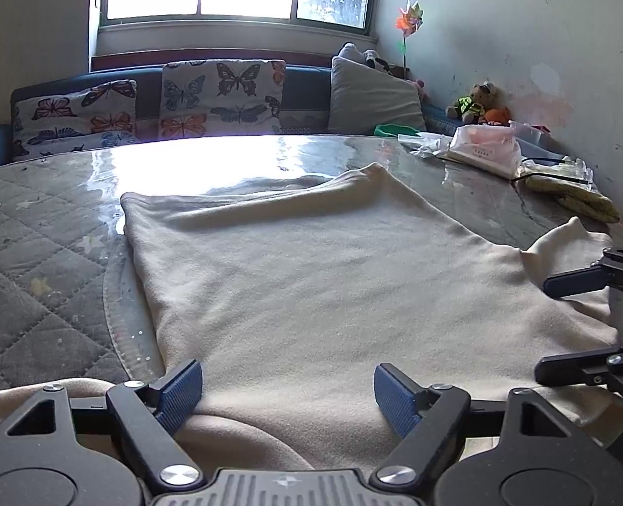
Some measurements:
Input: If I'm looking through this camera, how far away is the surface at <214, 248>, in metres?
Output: 0.259 m
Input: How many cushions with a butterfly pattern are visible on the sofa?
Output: Two cushions.
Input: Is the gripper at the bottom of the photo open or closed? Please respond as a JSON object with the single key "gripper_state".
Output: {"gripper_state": "open"}
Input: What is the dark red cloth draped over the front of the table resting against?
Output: The cloth is cream or beige, not dark red; it lies on the table.
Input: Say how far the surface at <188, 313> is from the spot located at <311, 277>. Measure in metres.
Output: 0.087 m
